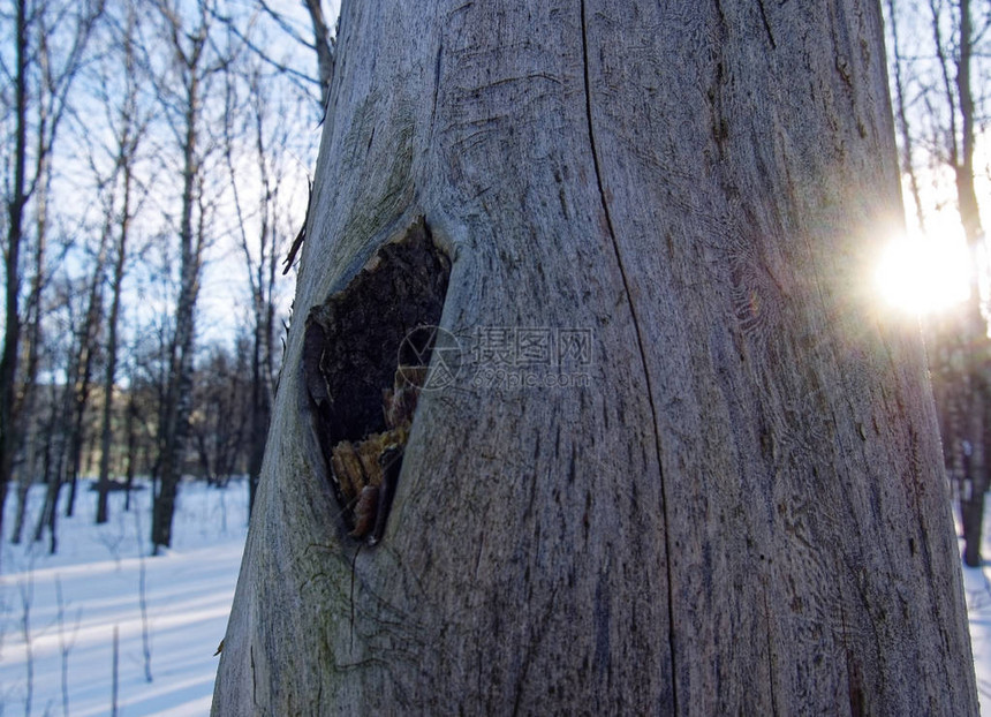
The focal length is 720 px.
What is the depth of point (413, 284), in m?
0.47
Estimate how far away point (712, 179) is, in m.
0.43
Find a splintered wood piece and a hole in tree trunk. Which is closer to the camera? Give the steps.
Splintered wood piece: pixel (347, 470), depth: about 43.5 cm
Hole in tree trunk: pixel (372, 372), depth: about 49.1 cm
Comparison: 43.5 < 49.1
Answer: splintered wood piece
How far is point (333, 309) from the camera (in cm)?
46.8
